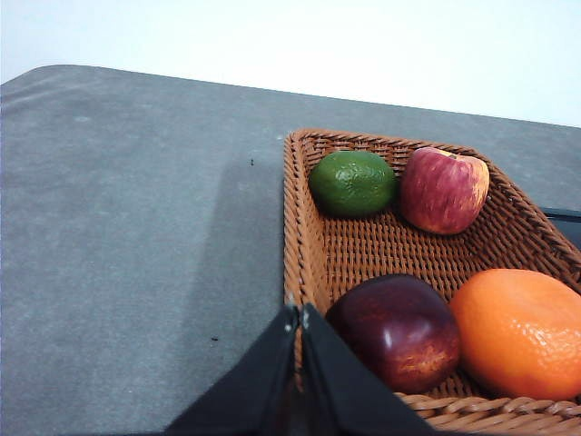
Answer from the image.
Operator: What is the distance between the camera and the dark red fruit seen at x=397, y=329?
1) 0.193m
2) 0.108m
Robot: 1) 0.193m
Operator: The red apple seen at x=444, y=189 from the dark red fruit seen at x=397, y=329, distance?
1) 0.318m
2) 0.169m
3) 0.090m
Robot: 2) 0.169m
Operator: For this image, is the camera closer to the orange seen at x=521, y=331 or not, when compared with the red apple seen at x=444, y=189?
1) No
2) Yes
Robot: 2) Yes
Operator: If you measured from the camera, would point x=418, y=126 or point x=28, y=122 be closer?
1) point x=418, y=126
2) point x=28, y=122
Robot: 2) point x=28, y=122
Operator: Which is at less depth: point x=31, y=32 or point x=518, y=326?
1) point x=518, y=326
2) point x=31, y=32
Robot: 1) point x=518, y=326
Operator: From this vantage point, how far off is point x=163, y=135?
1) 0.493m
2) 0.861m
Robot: 1) 0.493m
